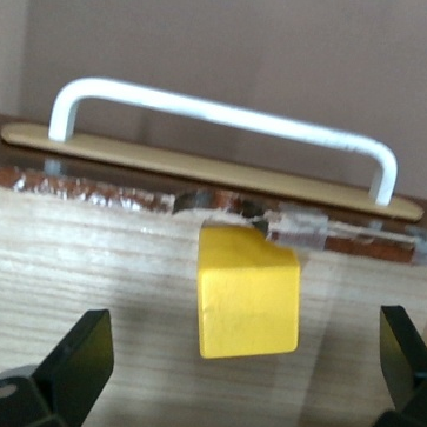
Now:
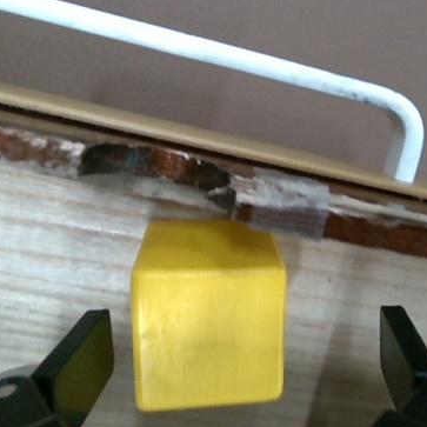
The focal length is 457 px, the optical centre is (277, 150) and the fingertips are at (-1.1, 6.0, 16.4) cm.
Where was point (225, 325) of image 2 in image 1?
[259, 303]
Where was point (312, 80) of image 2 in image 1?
[317, 138]
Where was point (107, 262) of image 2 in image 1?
[170, 257]
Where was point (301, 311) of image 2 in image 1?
[310, 289]
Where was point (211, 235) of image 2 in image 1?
[246, 240]
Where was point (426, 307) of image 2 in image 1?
[404, 287]
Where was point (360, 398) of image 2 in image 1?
[353, 352]
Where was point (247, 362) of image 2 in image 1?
[274, 328]
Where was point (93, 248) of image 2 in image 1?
[160, 247]
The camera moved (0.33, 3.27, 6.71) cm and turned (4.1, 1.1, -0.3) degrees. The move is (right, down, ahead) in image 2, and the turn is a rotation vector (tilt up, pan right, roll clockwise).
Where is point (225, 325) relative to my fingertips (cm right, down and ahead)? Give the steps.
Match in image 1: (259, 303)
Lens distortion: small
With the camera's turn undone = (259, 303) rotated by (-4.1, -1.1, 0.3) degrees = (249, 340)
Shift in x = 249 − 225 = 24 px
Pixels from centre = 249 − 277 = -28 px
Depth = (focal length × move right − pixels from centre × move ahead) ÷ shift = (457 × 0.33 − (-28) × 6.71) ÷ 24 = (150.81 − (-187.88)) ÷ 24 = 338.69 ÷ 24 = 14.1 cm
Right of the camera = (x − centre x) × depth ÷ focal length = (225 − 277) × 14.1 ÷ 457 = -1.6 cm
Down from the camera = (y − centre y) × depth ÷ focal length = (325 − 150) × 14.1 ÷ 457 = 5.4 cm
From the fingertips = (right, down, depth) − fingertips = (-1.6, 5.4, 14.1) − (-1.1, 6.0, 16.4) = (-0.5, -0.6, -2.3) cm
Between the fingers? yes
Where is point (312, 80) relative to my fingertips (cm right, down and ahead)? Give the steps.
Match in image 1: (317, 138)
Lens distortion: small
With the camera's turn undone = (317, 138) rotated by (-4.1, -1.1, 0.3) degrees = (308, 171)
Shift in y = 171 − 80 = 91 px
Pixels from centre = 171 − 150 = 21 px
Depth = (focal length × move down − pixels from centre × move ahead) ÷ shift = (457 × 3.27 − 21 × 6.71) ÷ 91 = (1494.39 − 140.91) ÷ 91 = 1353.48 ÷ 91 = 14.9 cm
Right of the camera = (x − centre x) × depth ÷ focal length = (312 − 277) × 14.9 ÷ 457 = 1.1 cm
Down from the camera = (y − centre y) × depth ÷ focal length = (80 − 150) × 14.9 ÷ 457 = -2.3 cm
From the fingertips = (right, down, depth) − fingertips = (1.1, -2.3, 14.9) − (-1.1, 6.0, 16.4) = (2.2, -8.3, -1.5) cm
Between the fingers? no
